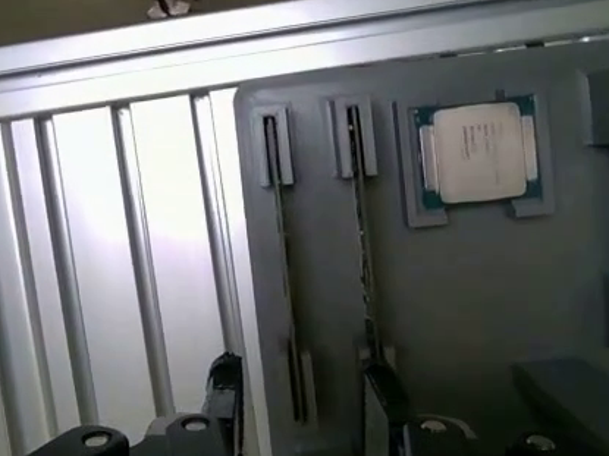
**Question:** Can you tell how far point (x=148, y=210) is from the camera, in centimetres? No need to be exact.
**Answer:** 28 cm

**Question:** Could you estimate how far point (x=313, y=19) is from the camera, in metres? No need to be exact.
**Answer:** 0.27 m

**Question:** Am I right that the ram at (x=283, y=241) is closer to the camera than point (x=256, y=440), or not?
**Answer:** Yes

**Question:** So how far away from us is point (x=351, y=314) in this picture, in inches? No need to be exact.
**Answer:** 11 in

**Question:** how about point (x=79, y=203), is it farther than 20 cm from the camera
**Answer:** Yes

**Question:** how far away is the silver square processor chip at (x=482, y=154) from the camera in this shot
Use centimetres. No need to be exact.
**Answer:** 26 cm

